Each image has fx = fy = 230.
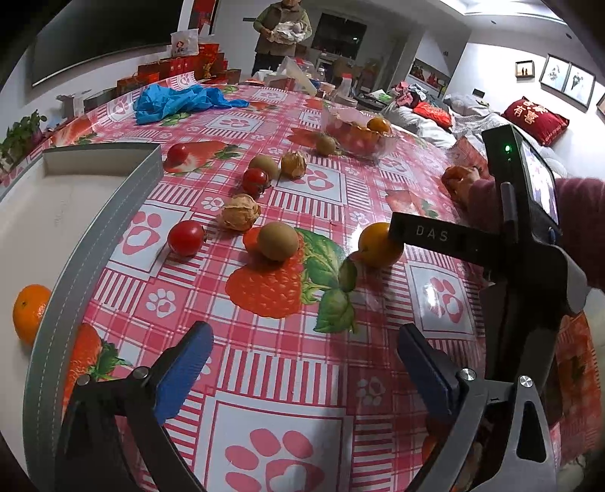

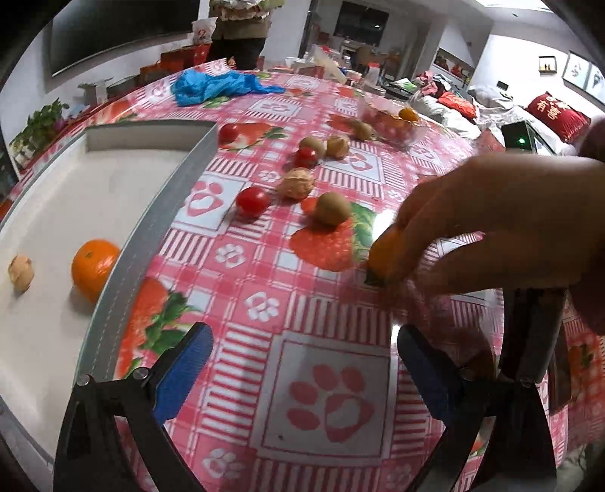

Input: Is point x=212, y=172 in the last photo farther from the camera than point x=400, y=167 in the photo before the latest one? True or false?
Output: False
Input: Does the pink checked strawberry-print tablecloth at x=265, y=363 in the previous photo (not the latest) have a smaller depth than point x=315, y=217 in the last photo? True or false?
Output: True
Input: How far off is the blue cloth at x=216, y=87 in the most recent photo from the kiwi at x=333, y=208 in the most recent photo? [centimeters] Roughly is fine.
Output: 34 cm
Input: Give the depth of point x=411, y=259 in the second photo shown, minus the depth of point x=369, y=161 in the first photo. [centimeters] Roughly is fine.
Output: -19 cm
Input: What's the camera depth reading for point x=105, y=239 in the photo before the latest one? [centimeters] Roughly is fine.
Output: 11 cm
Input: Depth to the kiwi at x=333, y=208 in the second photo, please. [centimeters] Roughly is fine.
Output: 17 cm
